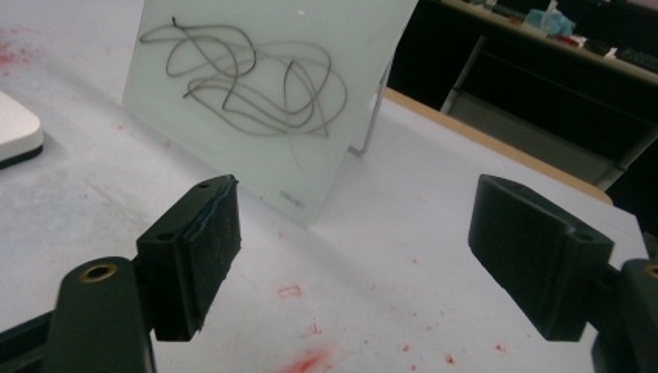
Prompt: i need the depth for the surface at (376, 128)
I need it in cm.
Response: 40.8 cm.

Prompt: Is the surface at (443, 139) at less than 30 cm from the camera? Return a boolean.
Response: False

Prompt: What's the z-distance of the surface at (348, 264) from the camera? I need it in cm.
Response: 23.5 cm.

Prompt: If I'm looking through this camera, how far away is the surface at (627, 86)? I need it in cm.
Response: 144.6 cm.

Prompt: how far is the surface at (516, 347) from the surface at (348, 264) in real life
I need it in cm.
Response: 12.1 cm.

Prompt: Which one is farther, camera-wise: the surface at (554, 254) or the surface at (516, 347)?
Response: The surface at (516, 347).

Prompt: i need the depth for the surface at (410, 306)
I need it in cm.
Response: 22.1 cm.

